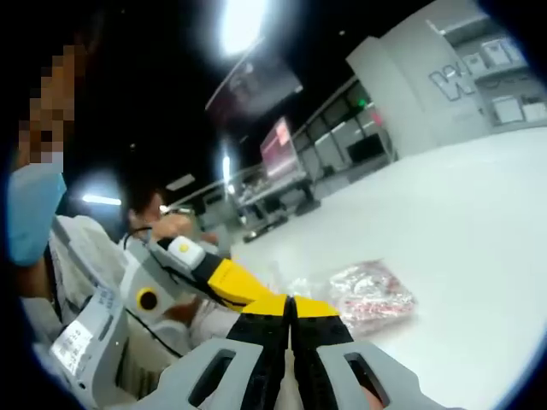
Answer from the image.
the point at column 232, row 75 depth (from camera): 2.2 feet.
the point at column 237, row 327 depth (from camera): 0.2 feet.
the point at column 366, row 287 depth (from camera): 0.4 feet.
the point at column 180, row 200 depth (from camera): 13.8 feet.
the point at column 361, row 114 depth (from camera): 10.1 feet.
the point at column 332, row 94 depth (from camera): 10.9 feet.
